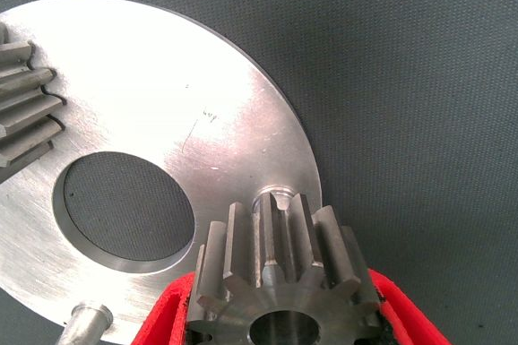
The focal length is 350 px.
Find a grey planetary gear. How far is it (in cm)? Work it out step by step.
Pixel: (283, 303)
Endpoints: (193, 289), (374, 289)
Span in the image = 374 - 193 = 181 px
Actual span ~ 3.8 cm
Depth = focal length * actual span / span in the image = 350 * 3.8 / 181 = 7.3 cm
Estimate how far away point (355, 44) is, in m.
0.09
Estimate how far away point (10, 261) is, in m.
0.13
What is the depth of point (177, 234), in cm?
12.5
